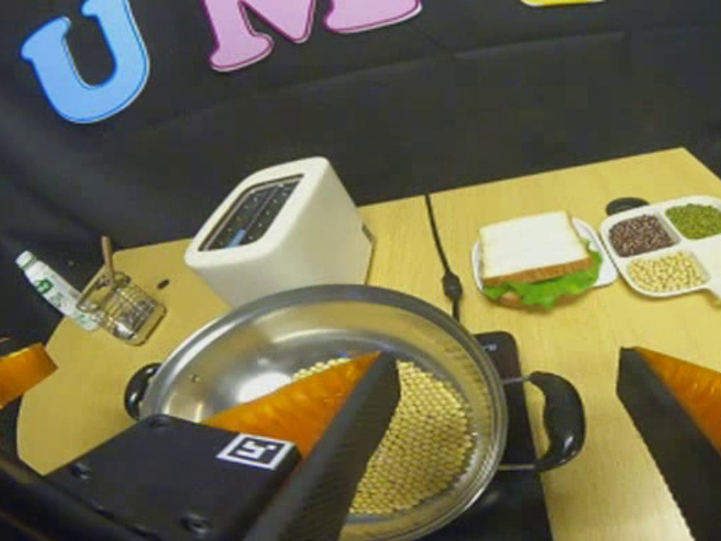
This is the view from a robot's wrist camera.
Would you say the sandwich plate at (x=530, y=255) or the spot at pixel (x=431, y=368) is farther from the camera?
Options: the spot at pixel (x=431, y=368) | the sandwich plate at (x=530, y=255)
the sandwich plate at (x=530, y=255)
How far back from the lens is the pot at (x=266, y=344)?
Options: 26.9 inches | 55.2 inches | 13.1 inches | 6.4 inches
13.1 inches
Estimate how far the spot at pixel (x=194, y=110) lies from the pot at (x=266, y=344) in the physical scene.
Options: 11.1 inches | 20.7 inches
20.7 inches
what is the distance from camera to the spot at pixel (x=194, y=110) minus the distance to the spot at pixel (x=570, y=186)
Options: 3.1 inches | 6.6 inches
6.6 inches
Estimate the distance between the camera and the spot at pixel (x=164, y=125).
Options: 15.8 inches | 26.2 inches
26.2 inches
